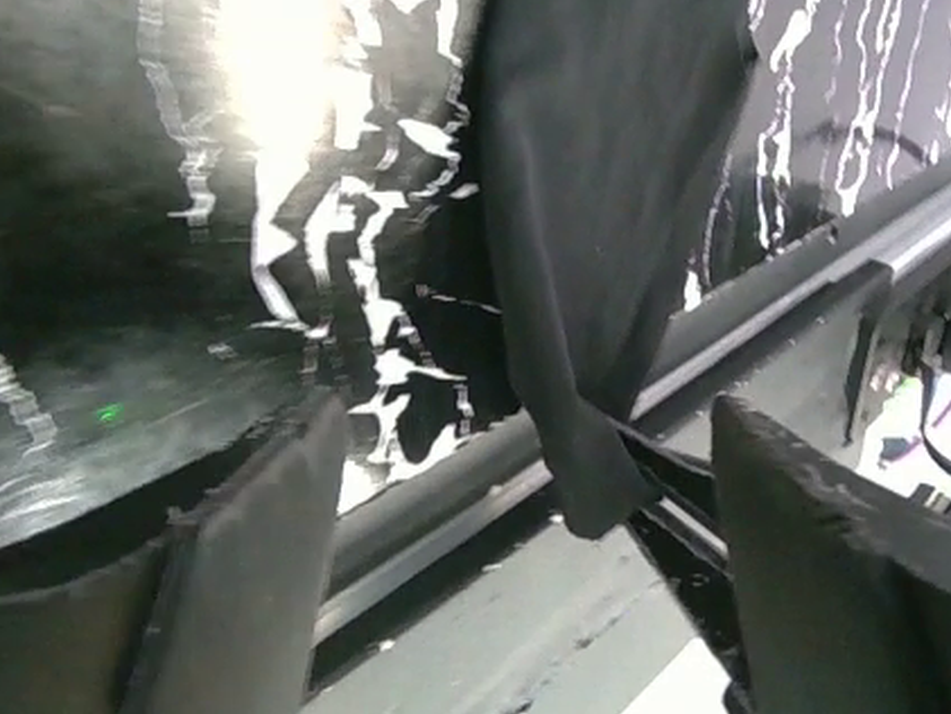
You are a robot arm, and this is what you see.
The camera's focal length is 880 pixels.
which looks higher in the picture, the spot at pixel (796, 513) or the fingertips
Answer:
the fingertips
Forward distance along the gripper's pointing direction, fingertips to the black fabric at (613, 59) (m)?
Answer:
~0.093 meters
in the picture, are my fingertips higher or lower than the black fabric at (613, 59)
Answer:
lower
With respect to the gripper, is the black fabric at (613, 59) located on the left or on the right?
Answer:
right
